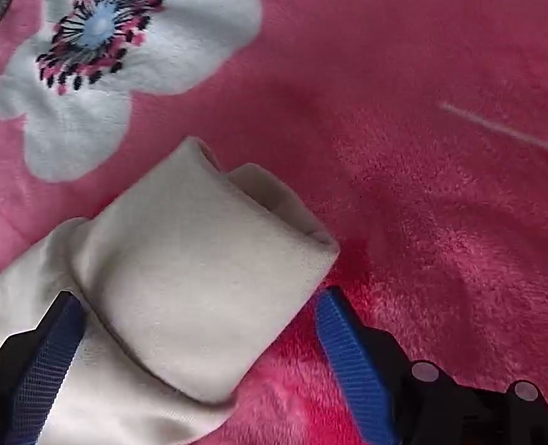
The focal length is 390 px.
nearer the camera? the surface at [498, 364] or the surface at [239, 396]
Looking at the surface at [498, 364] and the surface at [239, 396], what sits nearer the lens is the surface at [498, 364].
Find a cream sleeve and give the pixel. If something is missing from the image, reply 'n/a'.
[188, 272]
